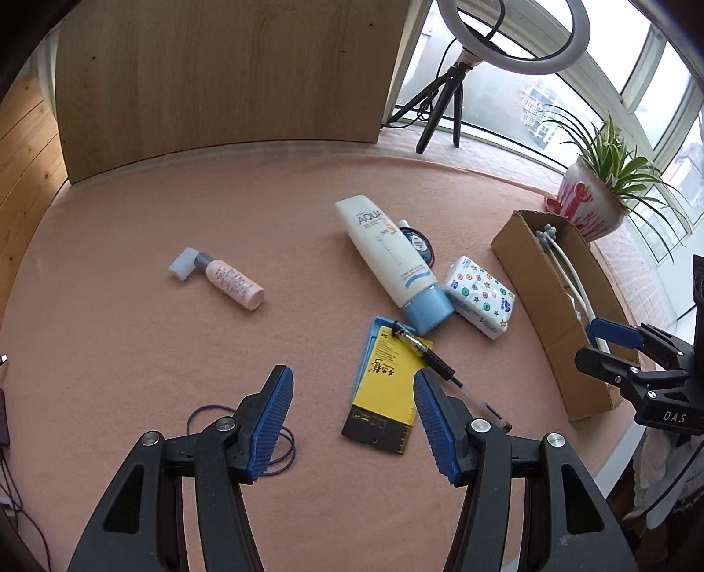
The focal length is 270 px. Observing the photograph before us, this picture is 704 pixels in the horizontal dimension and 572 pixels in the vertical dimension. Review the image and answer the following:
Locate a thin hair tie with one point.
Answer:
[291,449]

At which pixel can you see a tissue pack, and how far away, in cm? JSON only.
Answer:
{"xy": [480, 295], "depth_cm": 22.9}

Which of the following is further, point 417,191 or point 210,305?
point 417,191

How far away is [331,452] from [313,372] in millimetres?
60

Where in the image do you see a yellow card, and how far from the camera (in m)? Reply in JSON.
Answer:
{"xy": [385, 387], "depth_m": 0.192}

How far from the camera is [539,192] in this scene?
47.9 cm

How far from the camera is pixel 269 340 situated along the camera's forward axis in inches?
7.78

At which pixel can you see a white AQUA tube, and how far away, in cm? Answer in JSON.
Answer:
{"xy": [390, 260], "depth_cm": 22.1}

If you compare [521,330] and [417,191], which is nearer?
[521,330]

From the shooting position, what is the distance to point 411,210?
31.4 cm

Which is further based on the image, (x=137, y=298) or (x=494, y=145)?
(x=494, y=145)

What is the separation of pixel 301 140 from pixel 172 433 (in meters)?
0.41

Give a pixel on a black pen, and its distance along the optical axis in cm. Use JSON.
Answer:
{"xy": [436, 361], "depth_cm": 20.3}

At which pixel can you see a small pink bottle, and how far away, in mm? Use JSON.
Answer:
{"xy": [225, 282], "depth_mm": 195}

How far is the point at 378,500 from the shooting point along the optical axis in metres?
0.15

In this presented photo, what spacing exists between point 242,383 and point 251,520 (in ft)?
0.33

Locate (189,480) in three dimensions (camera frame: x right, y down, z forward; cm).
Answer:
(-11.3, 12.5, 13.1)

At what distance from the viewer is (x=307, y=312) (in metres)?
0.22

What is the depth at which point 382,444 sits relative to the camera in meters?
0.17

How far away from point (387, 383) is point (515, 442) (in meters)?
0.13

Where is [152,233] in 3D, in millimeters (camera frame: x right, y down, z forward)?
(-211, -69, 221)

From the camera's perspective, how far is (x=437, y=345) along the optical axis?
0.743 feet

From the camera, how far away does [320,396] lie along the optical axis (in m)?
0.18
